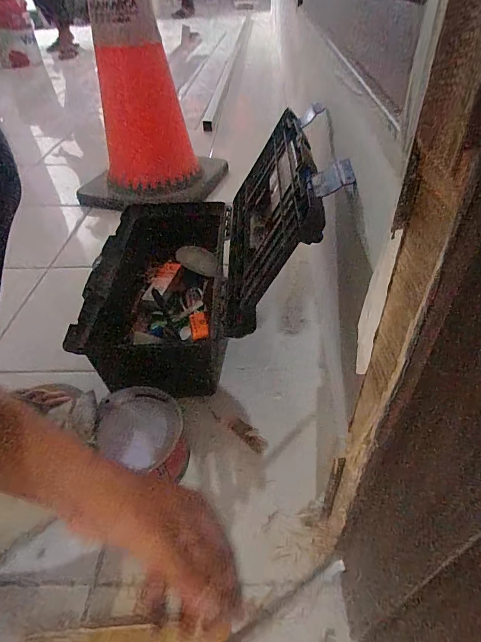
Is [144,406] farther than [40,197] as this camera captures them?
No

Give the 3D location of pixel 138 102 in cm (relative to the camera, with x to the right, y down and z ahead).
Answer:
(-26.0, -56.9, 98.1)

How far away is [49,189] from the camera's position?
1107 mm

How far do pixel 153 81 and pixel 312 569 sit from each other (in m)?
1.045

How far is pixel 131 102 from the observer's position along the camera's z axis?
3.247ft

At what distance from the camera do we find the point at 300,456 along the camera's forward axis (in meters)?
0.512

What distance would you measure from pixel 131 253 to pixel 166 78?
0.527 metres

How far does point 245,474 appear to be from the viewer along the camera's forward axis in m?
0.513

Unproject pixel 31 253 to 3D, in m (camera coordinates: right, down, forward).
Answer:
(-0.507, -0.166, 0.948)

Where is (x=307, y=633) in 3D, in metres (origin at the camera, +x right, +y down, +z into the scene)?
(0.069, 0.314, 0.383)

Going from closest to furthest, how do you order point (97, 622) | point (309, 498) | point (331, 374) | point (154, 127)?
point (97, 622) → point (309, 498) → point (331, 374) → point (154, 127)

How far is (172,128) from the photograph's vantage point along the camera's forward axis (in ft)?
3.324

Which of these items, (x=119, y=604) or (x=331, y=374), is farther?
(x=331, y=374)

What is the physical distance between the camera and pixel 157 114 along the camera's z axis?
3.271ft

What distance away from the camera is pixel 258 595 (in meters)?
0.414

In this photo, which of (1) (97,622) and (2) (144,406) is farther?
(2) (144,406)

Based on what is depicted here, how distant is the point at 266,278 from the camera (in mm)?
451

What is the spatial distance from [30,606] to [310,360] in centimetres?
47.5

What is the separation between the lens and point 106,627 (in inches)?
15.80

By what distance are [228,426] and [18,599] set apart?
295 mm

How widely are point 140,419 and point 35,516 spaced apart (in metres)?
0.165

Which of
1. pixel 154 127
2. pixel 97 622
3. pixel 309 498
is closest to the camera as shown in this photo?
pixel 97 622

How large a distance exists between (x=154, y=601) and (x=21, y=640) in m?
0.132
